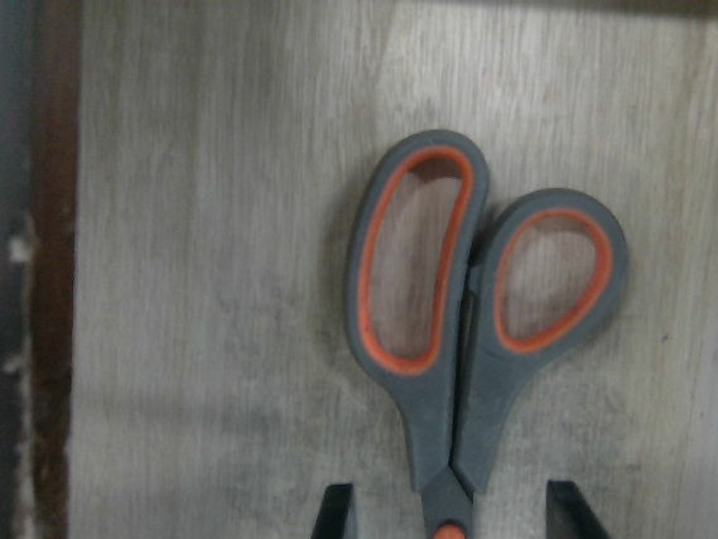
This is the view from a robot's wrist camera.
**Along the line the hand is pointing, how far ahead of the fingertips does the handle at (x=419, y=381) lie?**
The handle at (x=419, y=381): 1.3 cm.

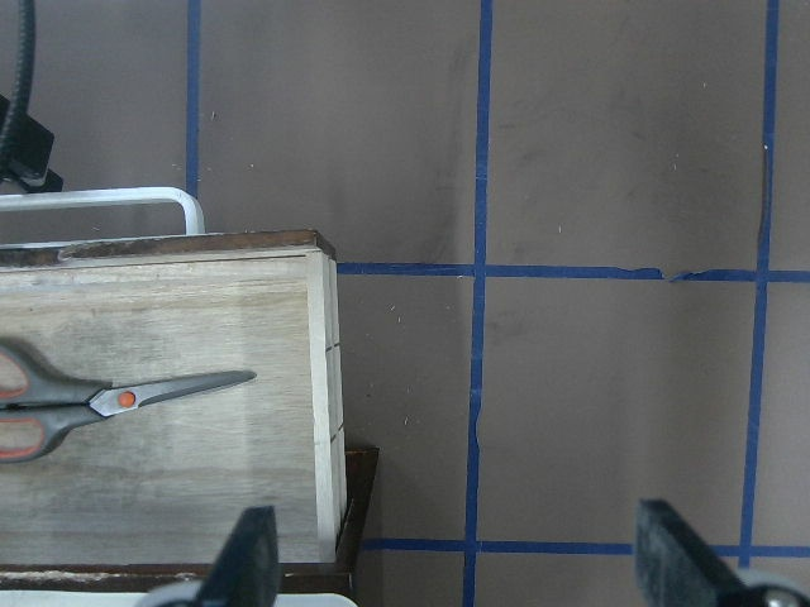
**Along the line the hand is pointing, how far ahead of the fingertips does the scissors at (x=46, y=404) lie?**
The scissors at (x=46, y=404): 21.3 cm.

